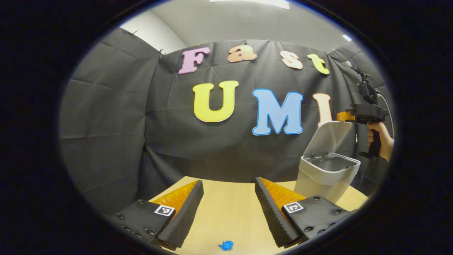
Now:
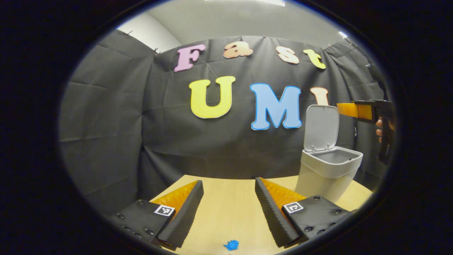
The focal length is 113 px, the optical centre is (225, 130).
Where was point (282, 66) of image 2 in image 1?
[285, 71]
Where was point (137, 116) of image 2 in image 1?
[141, 117]
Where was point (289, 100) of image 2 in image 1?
[291, 106]
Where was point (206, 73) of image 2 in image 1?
[210, 76]
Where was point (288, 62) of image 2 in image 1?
[292, 67]
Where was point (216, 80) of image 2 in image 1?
[220, 84]
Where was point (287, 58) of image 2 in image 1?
[291, 63]
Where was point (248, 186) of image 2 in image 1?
[247, 188]
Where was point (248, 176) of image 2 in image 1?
[248, 179]
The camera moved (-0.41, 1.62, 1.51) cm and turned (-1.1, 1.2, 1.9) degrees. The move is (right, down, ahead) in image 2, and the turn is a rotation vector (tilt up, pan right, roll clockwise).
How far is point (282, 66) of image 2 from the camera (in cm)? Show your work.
In image 1: (285, 71)
Lens distortion: too large to triangulate
Estimated depth ≈ 66.0 cm
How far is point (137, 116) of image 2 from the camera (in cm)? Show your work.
In image 1: (141, 117)
Lens distortion: too large to triangulate
Estimated depth ≈ 78.4 cm
